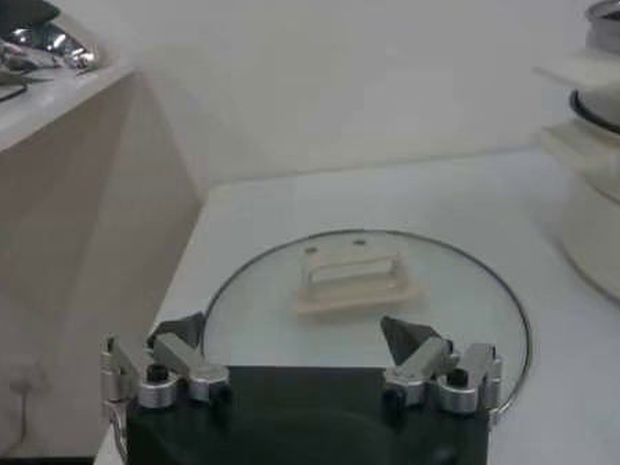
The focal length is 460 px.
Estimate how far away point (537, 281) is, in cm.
41.2
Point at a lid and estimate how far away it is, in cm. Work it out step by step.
Pixel: (298, 307)
Opposite edges: (225, 284), (528, 332)
Apparent span = √((528 − 225)² + (332 − 284)²) = 307 px
Actual span ≈ 27.8 cm
Distance from the camera = focal length × actual span / apparent span = 460 × 27.8 / 307 = 41.7 cm
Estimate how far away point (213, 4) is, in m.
0.59
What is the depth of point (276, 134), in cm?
66.4
